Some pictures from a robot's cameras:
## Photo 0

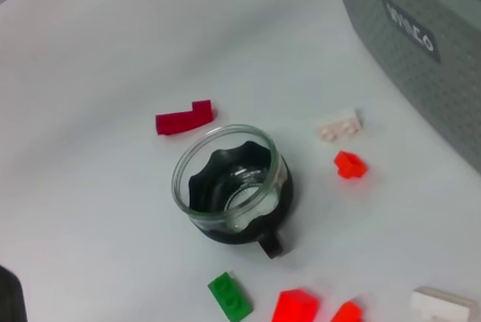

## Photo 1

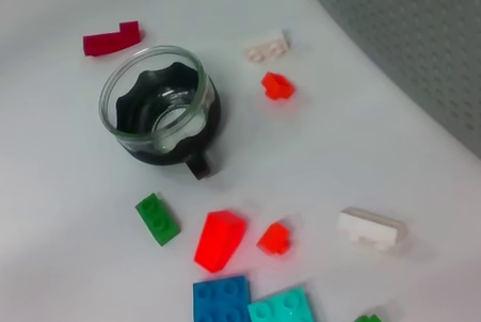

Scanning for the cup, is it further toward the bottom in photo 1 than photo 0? no
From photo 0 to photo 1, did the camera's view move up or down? down
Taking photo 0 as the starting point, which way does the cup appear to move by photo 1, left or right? left
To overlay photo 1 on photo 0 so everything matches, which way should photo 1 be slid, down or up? down
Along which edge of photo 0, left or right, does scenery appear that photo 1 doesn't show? left
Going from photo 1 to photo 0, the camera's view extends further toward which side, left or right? left
